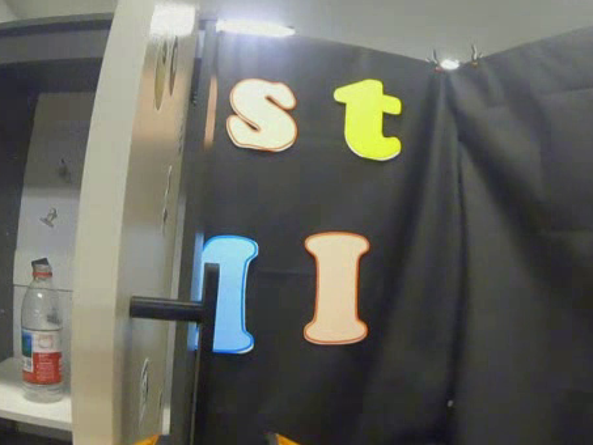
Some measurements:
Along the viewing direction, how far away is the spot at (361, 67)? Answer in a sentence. The camera is separated from the spot at (361, 67) by 46.3 inches.
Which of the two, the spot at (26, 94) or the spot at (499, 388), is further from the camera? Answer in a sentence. Of the two, the spot at (26, 94) and the spot at (499, 388), the farther is the spot at (499, 388).
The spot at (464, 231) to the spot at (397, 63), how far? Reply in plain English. Straight-line distance, the spot at (464, 231) to the spot at (397, 63): 24.2 inches.
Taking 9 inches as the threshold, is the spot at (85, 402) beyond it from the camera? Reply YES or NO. NO
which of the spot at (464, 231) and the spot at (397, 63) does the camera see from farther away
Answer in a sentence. Between the spot at (397, 63) and the spot at (464, 231), the one that lies farther from the camera is the spot at (397, 63).
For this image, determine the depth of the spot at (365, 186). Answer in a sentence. The camera sees the spot at (365, 186) at a depth of 43.2 inches.
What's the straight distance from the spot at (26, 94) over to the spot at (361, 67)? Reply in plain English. Straight-line distance, the spot at (26, 94) to the spot at (361, 67): 36.1 inches.
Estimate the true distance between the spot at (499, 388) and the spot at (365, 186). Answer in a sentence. The direct distance between the spot at (499, 388) and the spot at (365, 186) works out to 25.7 inches.
